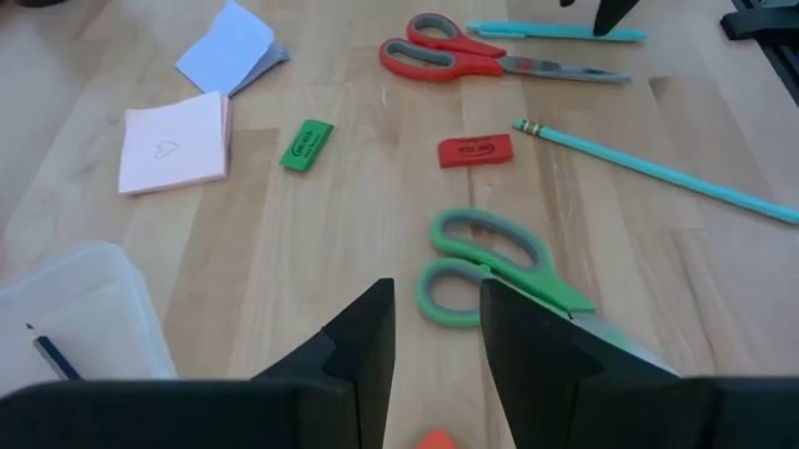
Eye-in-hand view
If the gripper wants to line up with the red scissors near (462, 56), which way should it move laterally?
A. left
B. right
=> B.
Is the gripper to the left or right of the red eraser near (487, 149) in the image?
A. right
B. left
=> B.
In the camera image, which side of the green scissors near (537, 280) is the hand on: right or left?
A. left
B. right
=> A.
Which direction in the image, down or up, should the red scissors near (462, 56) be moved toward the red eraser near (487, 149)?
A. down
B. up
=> A.
